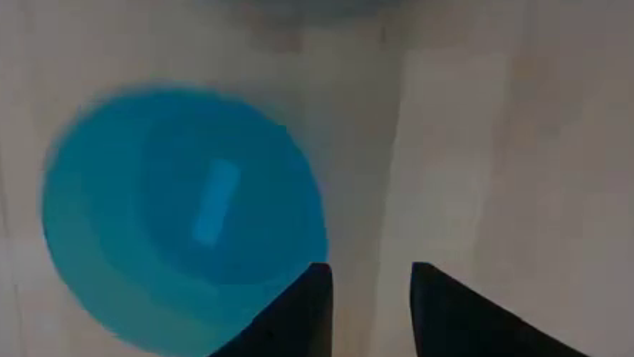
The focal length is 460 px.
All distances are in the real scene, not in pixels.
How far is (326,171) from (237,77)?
2.30 inches

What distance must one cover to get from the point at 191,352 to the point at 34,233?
117 mm

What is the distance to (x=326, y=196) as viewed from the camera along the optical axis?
21.8 cm

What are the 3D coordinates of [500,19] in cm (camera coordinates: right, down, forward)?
(7.4, -6.4, 18.5)

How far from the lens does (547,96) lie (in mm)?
190

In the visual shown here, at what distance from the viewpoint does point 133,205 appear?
0.222 metres

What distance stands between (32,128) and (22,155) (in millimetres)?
17

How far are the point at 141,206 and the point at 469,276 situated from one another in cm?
16.2

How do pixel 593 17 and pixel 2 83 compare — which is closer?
pixel 593 17

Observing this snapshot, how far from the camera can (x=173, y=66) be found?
21.5cm

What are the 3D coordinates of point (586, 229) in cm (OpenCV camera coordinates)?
(12.1, 2.3, 20.1)

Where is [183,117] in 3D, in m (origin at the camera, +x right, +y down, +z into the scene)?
(-0.060, -0.027, 0.211)

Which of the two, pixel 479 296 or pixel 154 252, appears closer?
pixel 479 296

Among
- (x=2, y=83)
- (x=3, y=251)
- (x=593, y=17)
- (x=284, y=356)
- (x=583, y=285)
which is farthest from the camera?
(x=3, y=251)

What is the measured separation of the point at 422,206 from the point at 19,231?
0.707ft

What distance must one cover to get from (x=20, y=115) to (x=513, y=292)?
257 millimetres

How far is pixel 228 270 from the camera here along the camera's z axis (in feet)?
0.773

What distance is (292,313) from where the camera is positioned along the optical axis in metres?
0.077

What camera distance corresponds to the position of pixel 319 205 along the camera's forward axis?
0.219 meters

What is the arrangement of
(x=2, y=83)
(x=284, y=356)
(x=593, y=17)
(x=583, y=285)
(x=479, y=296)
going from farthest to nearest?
1. (x=2, y=83)
2. (x=583, y=285)
3. (x=593, y=17)
4. (x=479, y=296)
5. (x=284, y=356)

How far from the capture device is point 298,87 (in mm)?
207

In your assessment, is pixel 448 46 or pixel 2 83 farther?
pixel 2 83

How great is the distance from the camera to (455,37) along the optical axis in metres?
0.190
